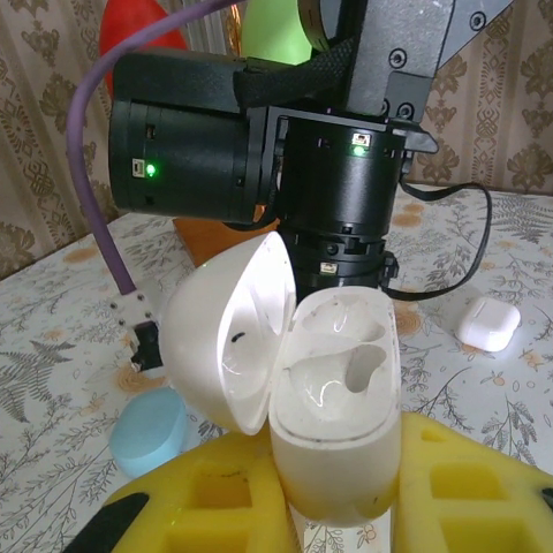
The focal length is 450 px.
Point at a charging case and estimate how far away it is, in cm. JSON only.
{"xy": [252, 360], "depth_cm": 7.5}
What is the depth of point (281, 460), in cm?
6.5
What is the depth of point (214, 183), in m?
0.183
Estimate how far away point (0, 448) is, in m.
0.307
